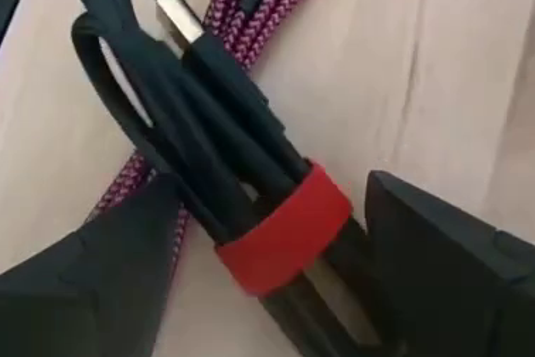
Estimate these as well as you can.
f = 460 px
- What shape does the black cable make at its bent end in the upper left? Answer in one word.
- Loop
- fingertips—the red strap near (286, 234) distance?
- 16 mm.
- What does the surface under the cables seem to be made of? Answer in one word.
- Wood
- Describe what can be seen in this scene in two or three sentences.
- A bundle of black cables is held together by a red band and lies on a pale surface. A purple, patterned cord runs beneath the bundle, and a shiny metal piece shows near the top. Two dark gripper fingers reach in from the left and right at the bottom.
